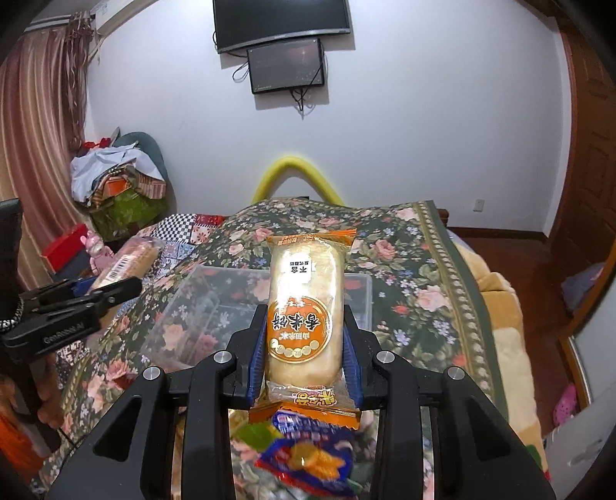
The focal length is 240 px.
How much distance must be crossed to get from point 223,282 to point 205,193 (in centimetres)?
138.4

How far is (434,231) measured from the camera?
477 mm

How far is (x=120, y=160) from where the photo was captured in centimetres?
111.7

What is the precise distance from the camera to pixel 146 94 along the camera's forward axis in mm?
1112

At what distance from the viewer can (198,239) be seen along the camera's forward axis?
0.893 m

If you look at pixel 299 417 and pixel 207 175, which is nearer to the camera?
pixel 299 417

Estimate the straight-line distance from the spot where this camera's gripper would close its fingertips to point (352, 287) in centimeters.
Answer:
18.2

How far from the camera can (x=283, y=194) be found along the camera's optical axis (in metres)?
1.465

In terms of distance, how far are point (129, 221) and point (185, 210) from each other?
48.0 cm

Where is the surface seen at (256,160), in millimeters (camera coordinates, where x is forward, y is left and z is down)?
(1357, 271, -581)

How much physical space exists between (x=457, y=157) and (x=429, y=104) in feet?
1.215

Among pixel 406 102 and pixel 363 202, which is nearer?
pixel 406 102

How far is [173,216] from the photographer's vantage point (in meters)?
0.922

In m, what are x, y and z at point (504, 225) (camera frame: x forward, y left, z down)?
(1.320, -1.556, -0.232)

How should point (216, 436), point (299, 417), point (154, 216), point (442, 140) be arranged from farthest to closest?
point (154, 216), point (442, 140), point (299, 417), point (216, 436)

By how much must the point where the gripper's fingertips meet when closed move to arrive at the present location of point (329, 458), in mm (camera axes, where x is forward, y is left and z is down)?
(4, -21, 120)

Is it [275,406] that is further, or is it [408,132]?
[408,132]

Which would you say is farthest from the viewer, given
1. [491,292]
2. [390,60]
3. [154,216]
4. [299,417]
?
[154,216]

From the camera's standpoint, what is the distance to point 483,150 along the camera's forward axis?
106.2 centimetres

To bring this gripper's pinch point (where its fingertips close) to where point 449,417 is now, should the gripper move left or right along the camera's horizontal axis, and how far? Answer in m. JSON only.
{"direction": "right", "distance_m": 0.042}

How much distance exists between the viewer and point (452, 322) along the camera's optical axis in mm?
276

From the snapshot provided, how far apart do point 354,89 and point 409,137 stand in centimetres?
41.4

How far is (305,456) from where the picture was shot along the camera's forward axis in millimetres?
133

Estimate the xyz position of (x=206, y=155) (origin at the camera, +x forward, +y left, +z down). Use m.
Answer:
(1.365, 0.610, -0.648)

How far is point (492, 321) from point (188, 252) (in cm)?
96.5

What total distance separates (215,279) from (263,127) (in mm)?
1187

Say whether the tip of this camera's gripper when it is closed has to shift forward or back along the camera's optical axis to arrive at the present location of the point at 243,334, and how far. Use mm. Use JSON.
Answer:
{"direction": "back", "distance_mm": 38}
